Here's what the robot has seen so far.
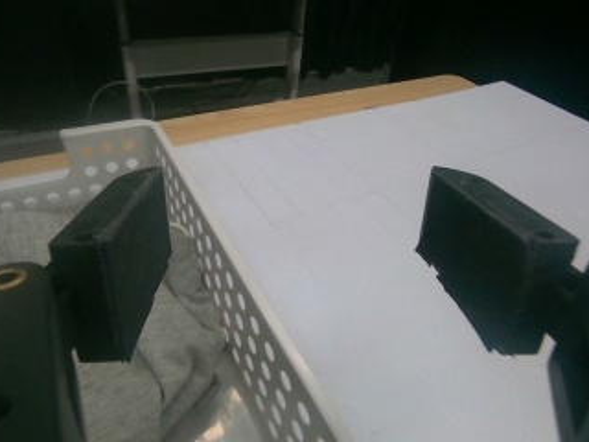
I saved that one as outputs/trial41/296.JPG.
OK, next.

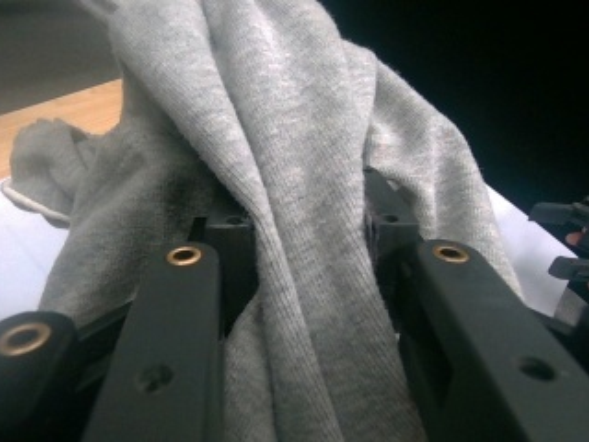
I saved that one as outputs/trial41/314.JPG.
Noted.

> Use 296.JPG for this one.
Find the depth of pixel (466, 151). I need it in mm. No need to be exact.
485
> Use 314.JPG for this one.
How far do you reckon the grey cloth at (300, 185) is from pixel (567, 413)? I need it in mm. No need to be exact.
61
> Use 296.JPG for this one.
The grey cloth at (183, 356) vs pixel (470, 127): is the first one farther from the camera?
Nope.
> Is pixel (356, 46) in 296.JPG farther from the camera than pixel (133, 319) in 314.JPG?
Yep.
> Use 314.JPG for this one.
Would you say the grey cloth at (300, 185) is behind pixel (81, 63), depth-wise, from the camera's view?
Nope.
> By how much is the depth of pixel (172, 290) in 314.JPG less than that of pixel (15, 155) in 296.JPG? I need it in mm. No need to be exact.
189
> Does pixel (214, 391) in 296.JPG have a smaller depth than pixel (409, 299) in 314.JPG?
Nope.
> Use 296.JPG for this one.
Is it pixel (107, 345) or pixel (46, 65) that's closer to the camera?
pixel (107, 345)
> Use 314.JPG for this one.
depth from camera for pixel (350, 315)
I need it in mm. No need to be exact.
82
